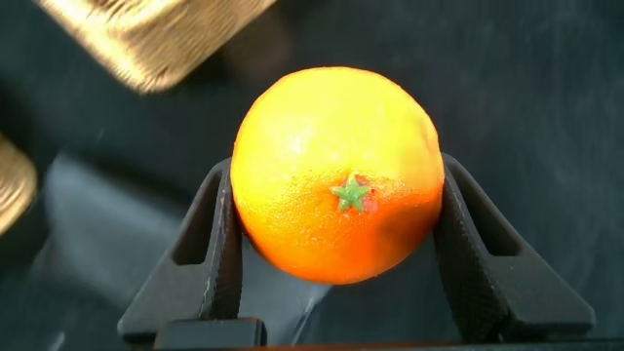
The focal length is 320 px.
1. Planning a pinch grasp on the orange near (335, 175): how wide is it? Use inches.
Around 2.5 inches, I'd say.
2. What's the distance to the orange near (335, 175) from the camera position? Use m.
About 0.080 metres.
